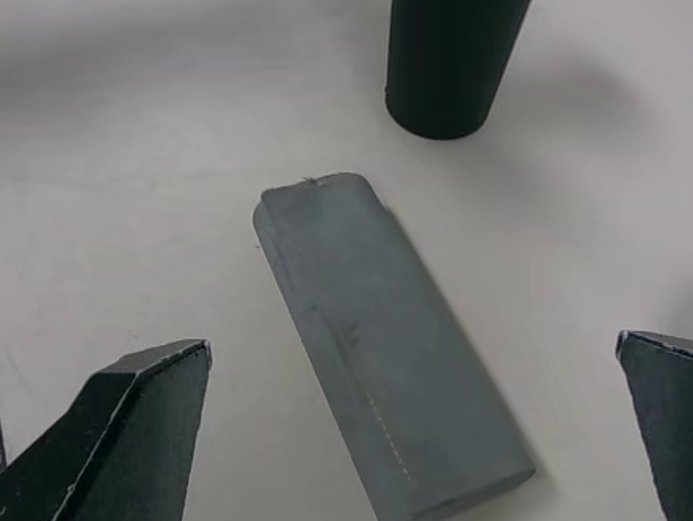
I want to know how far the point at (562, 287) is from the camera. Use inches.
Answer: 11.2 in
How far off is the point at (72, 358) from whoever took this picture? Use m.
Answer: 0.252 m
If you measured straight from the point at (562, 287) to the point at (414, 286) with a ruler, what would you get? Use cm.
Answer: 7.8 cm
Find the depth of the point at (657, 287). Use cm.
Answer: 28.7 cm
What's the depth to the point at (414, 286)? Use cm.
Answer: 25.2 cm
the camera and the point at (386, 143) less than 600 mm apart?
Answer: yes
